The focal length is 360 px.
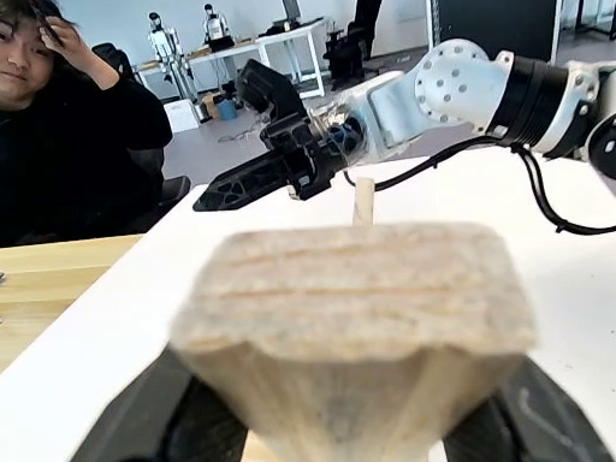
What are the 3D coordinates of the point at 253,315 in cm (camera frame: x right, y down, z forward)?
(-0.9, 1.4, 5.8)

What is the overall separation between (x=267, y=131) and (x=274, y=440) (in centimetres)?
24.1

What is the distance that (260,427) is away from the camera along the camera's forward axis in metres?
0.072

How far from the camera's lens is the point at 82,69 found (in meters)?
0.878

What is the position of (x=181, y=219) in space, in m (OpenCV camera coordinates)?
(-0.209, -0.017, 0.623)

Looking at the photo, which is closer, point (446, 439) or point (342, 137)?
point (446, 439)

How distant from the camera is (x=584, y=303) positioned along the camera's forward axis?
0.299 meters

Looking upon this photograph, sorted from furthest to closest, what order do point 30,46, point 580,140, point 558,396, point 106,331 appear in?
point 30,46
point 106,331
point 580,140
point 558,396

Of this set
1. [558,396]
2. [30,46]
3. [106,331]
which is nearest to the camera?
[558,396]

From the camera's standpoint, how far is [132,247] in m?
0.572

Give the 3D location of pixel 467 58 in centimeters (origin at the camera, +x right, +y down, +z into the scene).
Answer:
(11.8, -12.7, 27.3)

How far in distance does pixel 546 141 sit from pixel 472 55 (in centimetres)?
8.6

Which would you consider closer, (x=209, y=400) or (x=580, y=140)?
(x=209, y=400)

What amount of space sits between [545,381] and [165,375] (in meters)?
0.065

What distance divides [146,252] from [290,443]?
53.0cm

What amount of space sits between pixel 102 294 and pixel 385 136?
15.85 inches

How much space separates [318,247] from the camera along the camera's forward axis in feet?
0.209

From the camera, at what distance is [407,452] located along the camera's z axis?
72 mm

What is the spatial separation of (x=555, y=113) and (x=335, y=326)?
11.47 inches

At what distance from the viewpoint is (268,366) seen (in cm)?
5.7

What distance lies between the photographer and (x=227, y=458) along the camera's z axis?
0.220 feet

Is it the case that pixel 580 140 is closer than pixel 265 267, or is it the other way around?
pixel 265 267

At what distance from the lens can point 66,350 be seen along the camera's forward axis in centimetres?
40.1
